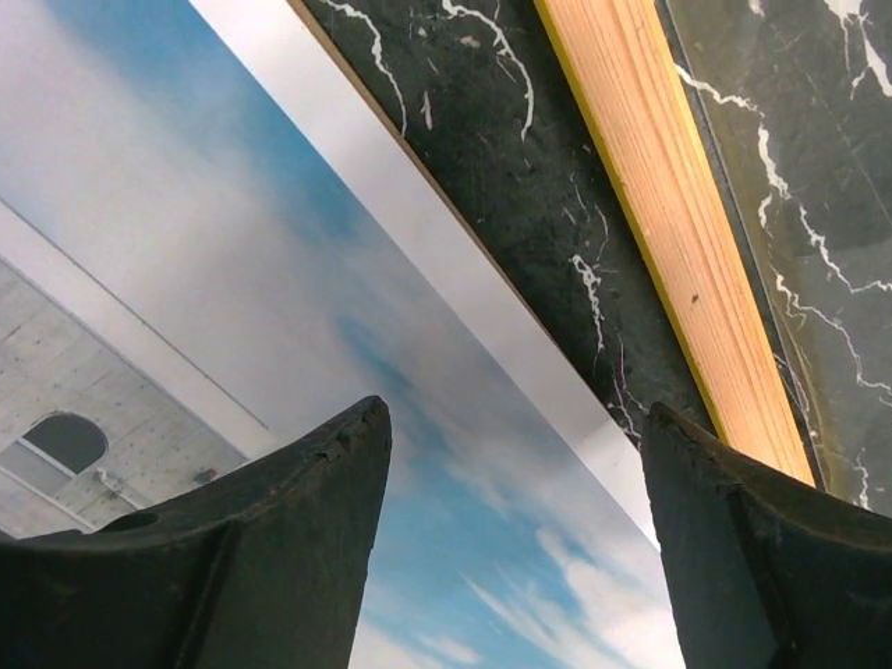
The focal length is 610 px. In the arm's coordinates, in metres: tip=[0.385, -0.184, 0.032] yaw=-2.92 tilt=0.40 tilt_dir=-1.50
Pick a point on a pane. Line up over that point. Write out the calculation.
Pane: at (18, 459)
Spot straight below the gripper: (511, 392)
Gap right in the image ≈ -0.131 m
Gap up in the image ≈ -0.016 m
Image right, in the arm's axes = (cos(yaw), sin(yaw)) = (cos(-2.92), sin(-2.92)) = (-0.976, -0.220)
Image up, in the arm's axes = (-sin(yaw), cos(yaw)) = (0.220, -0.976)
Move = gap right × image right + gap up × image up = -0.131 × (-0.976, -0.220) + (-0.016) × (0.220, -0.976) = (0.124, 0.044) m
New position = tip + move = (0.385, -0.184) + (0.124, 0.044) = (0.509, -0.140) m
Distance to move = √(0.124² + 0.044²) = 0.132 m
Lined up before moving (within 0.02 m)? 0.132 ≥ 0.02, so no
